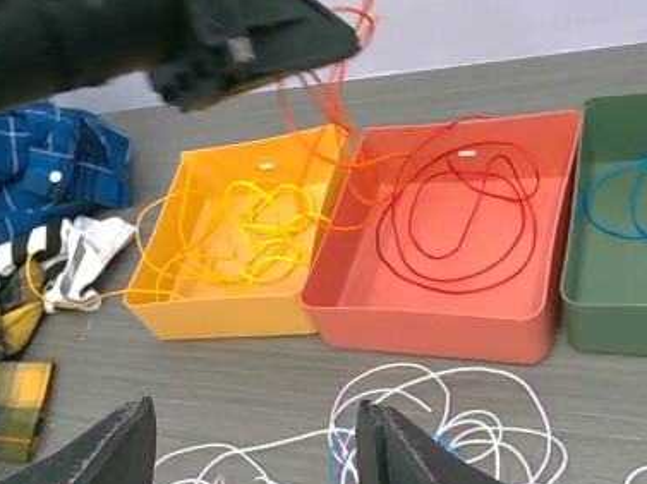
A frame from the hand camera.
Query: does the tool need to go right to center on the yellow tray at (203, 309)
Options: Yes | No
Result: No
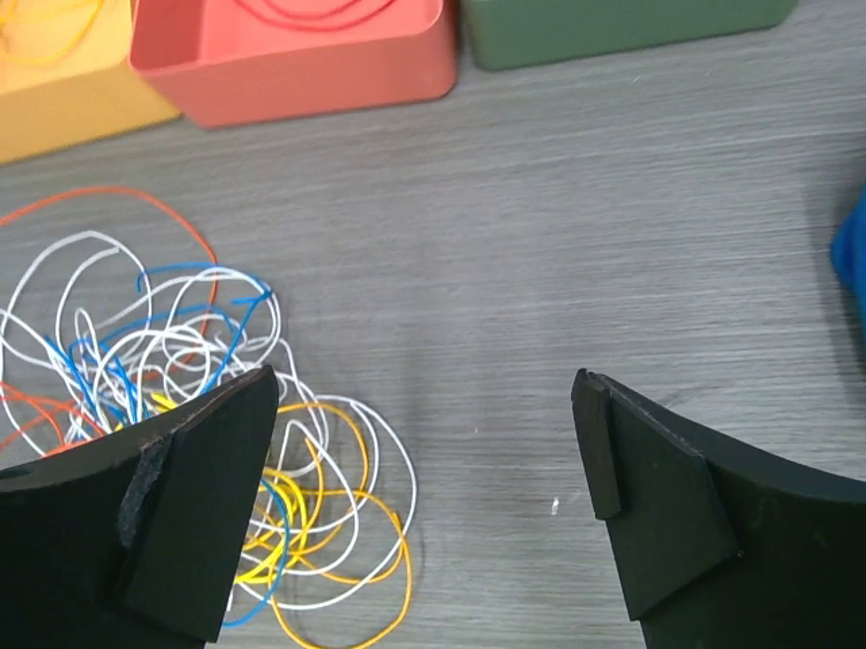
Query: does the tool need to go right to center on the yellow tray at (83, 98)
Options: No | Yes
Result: No
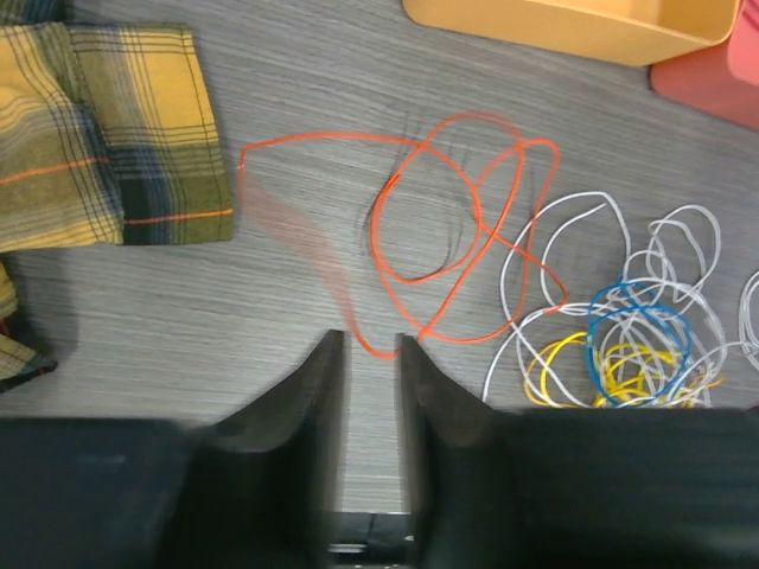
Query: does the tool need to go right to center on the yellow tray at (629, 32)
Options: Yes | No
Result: Yes
